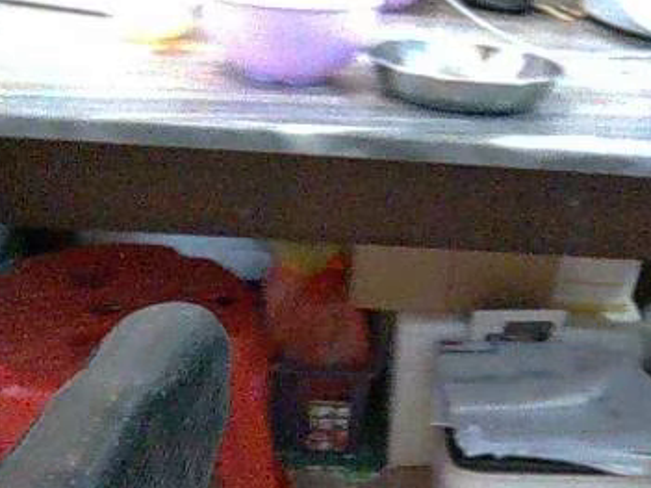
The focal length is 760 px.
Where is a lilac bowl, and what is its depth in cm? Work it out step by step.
Position in the image: (290, 32)
Opposite edges: (206, 23), (370, 39)
Span in pixels = √((370 - 206)² + (39 - 23)²) = 165 px
Physical span ≈ 12.2 cm
Depth = focal length × physical span / span in pixels = 760 × 12.2 / 165 = 56.2 cm
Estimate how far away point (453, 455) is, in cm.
95.6
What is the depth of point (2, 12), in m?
0.73
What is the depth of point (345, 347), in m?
1.16
